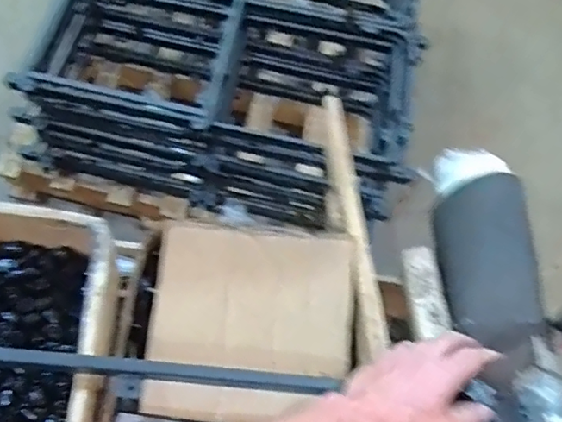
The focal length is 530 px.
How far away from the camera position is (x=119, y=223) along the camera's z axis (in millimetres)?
1629

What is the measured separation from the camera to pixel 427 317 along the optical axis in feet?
2.517

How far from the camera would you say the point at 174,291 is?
0.696 m

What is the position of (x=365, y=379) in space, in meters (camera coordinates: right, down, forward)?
(0.084, 0.175, 0.563)

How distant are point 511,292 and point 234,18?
1.193 meters

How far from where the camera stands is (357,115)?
1.886 meters

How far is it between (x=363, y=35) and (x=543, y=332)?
1.263 meters

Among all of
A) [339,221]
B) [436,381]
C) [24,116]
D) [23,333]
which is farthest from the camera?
[24,116]

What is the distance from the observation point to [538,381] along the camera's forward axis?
26.88 inches

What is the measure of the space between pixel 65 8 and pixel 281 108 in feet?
2.468

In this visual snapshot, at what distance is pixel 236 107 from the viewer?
1.809 meters

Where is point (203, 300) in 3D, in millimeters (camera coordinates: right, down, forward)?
(-102, 118, 687)

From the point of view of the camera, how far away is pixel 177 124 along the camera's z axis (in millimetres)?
1450

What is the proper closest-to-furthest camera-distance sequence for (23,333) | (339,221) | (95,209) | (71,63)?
(23,333) → (339,221) → (95,209) → (71,63)

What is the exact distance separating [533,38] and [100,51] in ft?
5.770

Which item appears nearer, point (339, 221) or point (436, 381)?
point (436, 381)

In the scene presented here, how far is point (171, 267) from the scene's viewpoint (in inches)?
27.70

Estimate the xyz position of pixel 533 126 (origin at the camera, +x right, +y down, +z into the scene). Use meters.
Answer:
(0.862, -0.279, 2.173)

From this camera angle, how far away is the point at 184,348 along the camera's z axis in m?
0.670

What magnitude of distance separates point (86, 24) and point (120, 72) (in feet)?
0.721

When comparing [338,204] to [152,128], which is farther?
[152,128]

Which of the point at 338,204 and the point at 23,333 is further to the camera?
the point at 338,204

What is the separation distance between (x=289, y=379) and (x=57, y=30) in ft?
4.614
